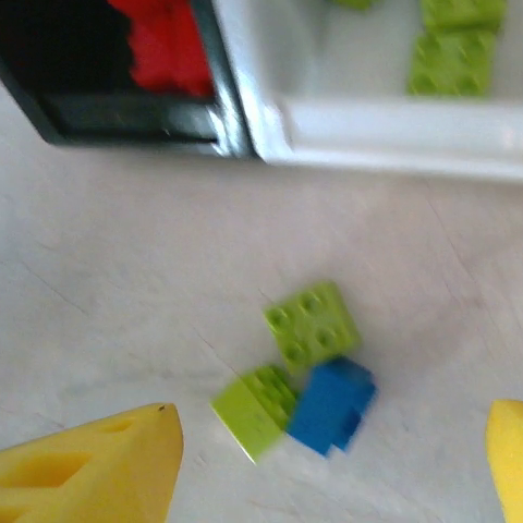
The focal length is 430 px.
Q1. In the robot's view, is the lime green brick at (312,324) narrower than 2.4in?
[A] Yes [B] No
A1. A

Q2. Down or up: in the picture, where is the blue brick at (341,389) compared with the white bin at (321,68)?
[A] up [B] down
A2. B

Q3. If the white bin at (321,68) were slid to the lime green brick at (312,324), which way would it move in the image, down or up?
[A] up [B] down
A3. B

